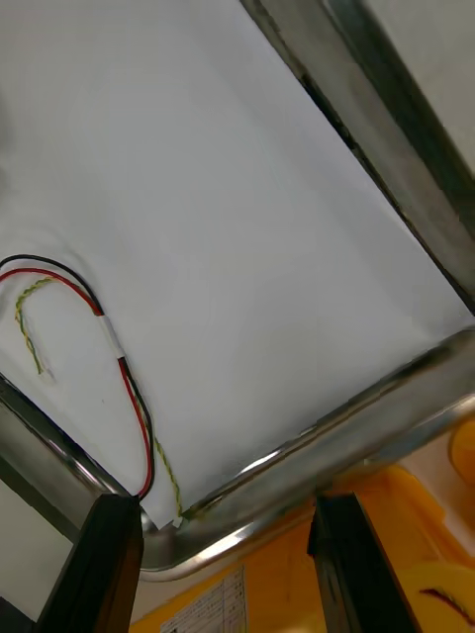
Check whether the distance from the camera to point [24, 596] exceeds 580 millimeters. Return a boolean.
false
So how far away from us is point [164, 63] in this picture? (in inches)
6.4 inches or so.
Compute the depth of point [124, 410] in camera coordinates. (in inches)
Estimated at 8.6 inches.
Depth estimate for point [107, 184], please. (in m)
The depth is 0.179 meters.
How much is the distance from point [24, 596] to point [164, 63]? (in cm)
It's about 35.5 centimeters.
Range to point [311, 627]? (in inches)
Around 6.6 inches.
